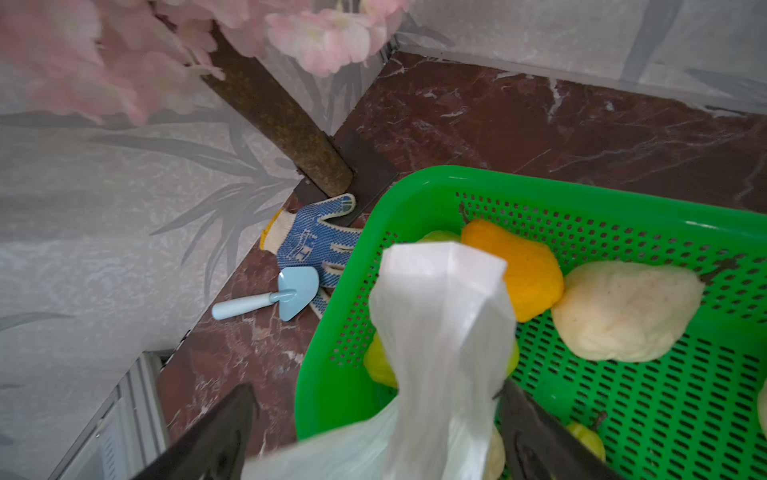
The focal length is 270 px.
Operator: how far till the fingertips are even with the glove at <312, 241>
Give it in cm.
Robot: 30.8 centimetres
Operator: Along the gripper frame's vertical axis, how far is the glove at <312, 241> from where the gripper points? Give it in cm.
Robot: Down by 9.8 centimetres
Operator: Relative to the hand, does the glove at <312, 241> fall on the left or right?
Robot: Left
